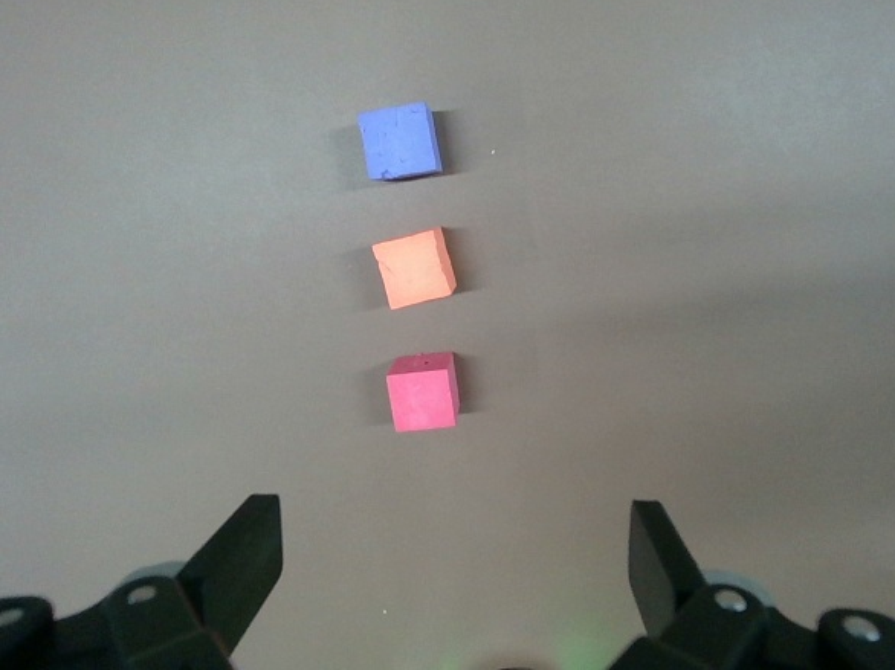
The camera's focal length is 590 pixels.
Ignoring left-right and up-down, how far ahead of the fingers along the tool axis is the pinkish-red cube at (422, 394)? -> 403 mm.
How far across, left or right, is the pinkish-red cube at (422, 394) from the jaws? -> Left 59 mm.
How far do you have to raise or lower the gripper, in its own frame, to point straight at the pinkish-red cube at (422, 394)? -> Down 54 mm.
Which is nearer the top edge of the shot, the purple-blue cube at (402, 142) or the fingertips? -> The purple-blue cube at (402, 142).
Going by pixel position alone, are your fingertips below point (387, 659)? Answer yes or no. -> No.
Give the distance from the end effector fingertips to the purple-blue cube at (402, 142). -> 421 mm.
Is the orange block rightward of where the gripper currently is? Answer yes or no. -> No.
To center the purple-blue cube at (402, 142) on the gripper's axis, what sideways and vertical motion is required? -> Left 71 mm, then up 178 mm.
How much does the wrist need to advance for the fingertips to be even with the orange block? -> 384 mm.
